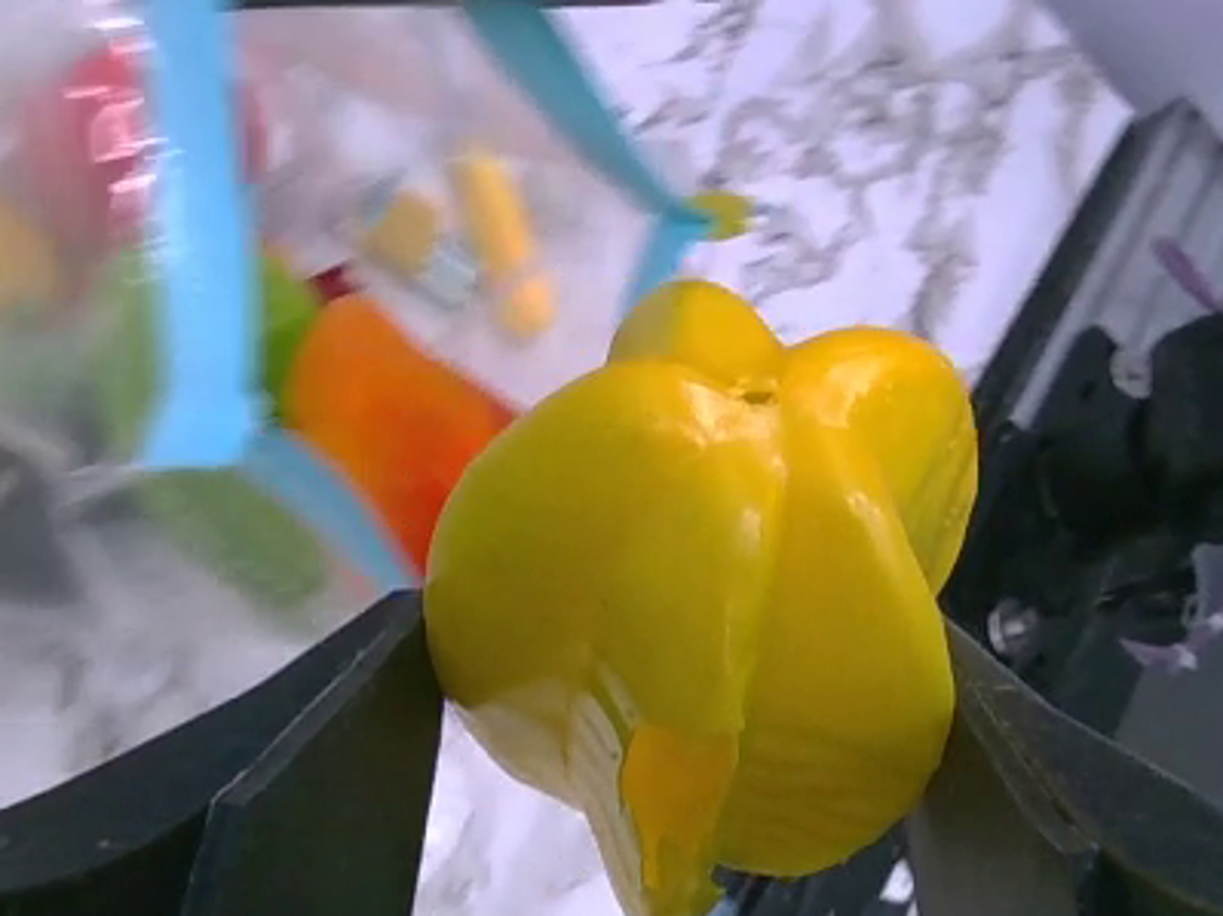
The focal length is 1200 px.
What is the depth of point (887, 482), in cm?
11.7
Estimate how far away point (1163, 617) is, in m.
0.598
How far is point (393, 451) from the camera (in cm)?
25.4
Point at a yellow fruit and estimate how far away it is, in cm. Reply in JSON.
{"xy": [691, 568], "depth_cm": 11.1}
